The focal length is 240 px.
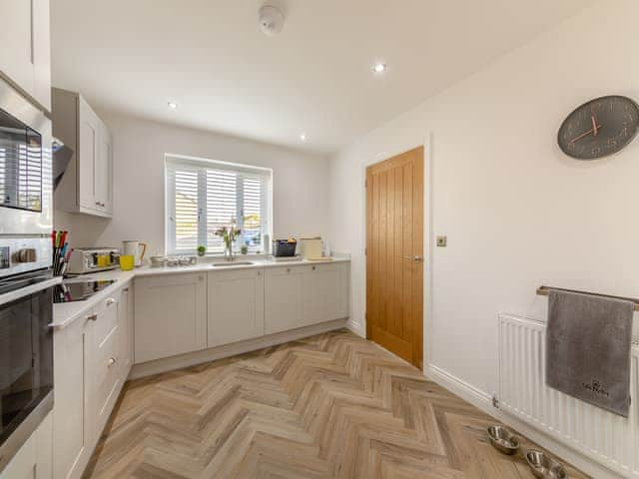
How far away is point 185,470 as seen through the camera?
4.33 feet

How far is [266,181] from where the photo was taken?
343 centimetres

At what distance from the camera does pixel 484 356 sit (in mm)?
1777

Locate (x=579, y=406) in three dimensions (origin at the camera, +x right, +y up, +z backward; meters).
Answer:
(1.36, -0.87, -1.28)

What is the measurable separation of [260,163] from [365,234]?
168 centimetres

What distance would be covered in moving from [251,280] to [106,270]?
128 cm

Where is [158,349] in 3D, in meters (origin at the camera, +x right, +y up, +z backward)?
(-1.44, -0.98, -2.18)

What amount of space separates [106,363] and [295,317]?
175cm

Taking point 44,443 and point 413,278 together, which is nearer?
point 44,443

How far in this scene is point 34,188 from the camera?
782mm

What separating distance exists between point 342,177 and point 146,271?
2.53 metres

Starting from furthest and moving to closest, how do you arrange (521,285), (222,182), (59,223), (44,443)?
1. (222,182)
2. (59,223)
3. (521,285)
4. (44,443)

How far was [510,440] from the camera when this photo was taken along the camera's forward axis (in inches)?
58.5

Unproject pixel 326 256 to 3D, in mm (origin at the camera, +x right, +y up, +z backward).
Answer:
(110, -257, -3602)

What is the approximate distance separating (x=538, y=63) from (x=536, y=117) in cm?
33

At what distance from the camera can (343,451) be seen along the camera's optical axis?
1439 mm

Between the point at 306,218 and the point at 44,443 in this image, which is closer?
the point at 44,443

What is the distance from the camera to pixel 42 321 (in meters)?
0.84

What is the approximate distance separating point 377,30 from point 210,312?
262 centimetres

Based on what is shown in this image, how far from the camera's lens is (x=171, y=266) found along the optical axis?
2.57m

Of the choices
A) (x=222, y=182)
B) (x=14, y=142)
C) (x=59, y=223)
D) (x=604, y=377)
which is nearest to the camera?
(x=14, y=142)

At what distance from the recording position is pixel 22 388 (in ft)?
2.46

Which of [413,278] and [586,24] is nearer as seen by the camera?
[586,24]
